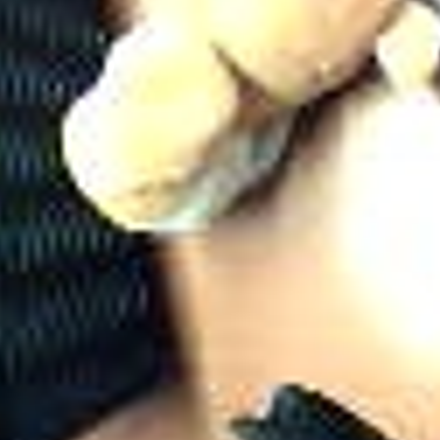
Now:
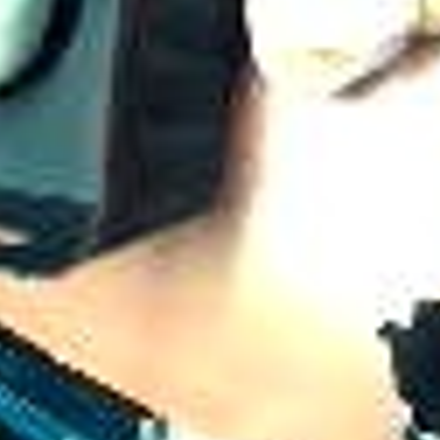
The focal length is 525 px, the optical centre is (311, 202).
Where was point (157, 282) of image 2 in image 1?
out of view
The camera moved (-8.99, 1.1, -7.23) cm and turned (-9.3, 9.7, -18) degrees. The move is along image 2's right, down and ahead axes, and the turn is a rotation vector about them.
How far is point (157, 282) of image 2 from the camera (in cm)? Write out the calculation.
Match in image 1: out of view, so can't triangulate
Estimated depth ≈ 38.3 cm
